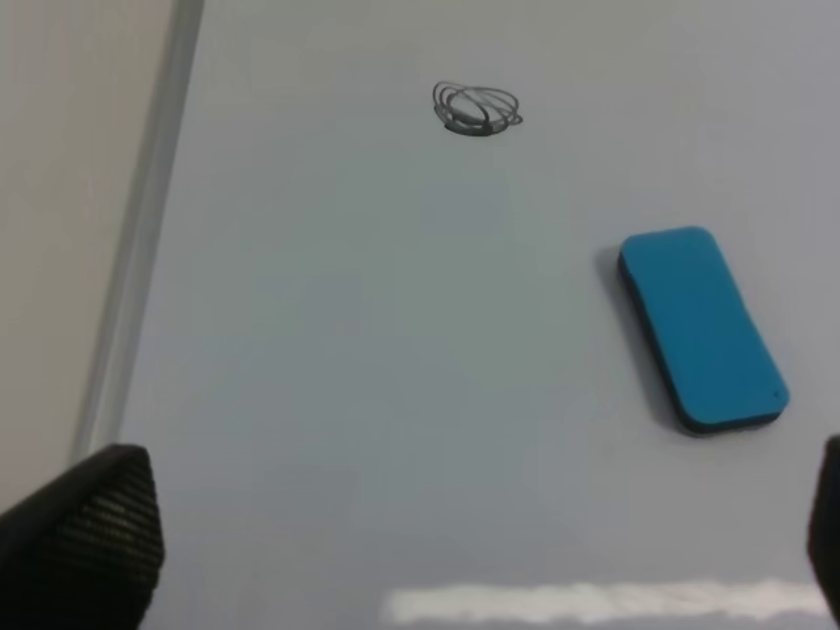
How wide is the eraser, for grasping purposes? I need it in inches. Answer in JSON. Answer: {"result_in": 2.3}
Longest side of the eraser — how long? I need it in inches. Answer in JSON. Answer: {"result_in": 5.1}
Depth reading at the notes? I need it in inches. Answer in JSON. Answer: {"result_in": 22.6}
